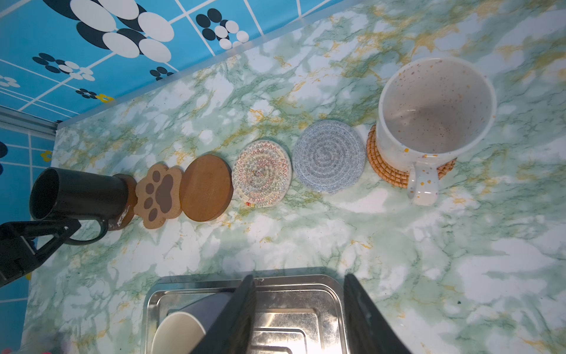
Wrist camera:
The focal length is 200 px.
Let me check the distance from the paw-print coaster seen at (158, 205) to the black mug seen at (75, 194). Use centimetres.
Approx. 11.8 cm
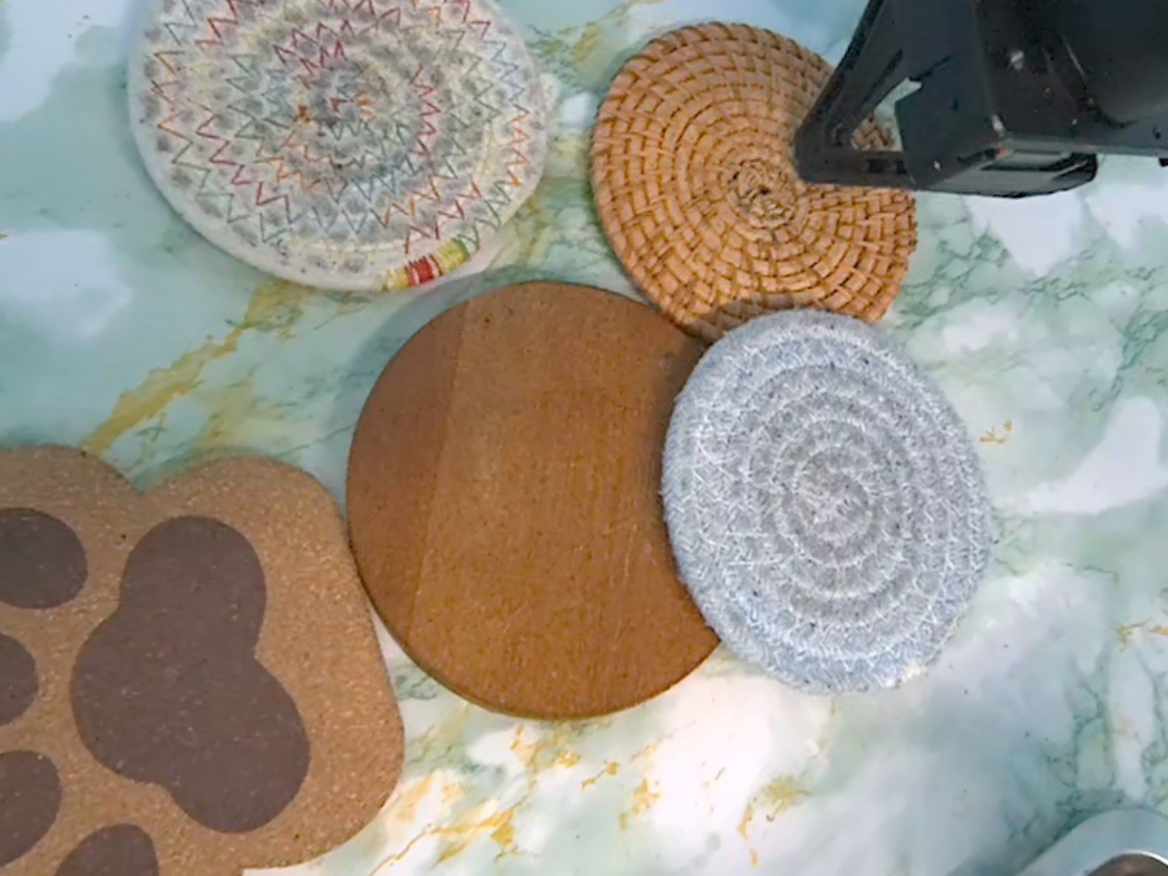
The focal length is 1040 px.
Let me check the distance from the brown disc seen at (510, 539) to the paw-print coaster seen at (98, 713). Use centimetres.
Approx. 9.8 cm
